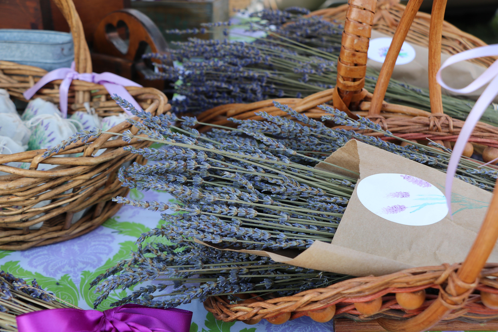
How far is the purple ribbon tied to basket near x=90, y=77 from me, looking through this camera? Estimated at 455 mm.
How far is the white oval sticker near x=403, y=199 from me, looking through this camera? Estimated at 283 mm.
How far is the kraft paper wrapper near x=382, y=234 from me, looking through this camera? Estimated at 265 mm.
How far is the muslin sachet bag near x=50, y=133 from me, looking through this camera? Estimated at 394 mm.
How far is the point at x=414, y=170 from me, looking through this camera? Estimated at 299 mm.
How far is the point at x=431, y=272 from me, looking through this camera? Estimated at 226 mm.
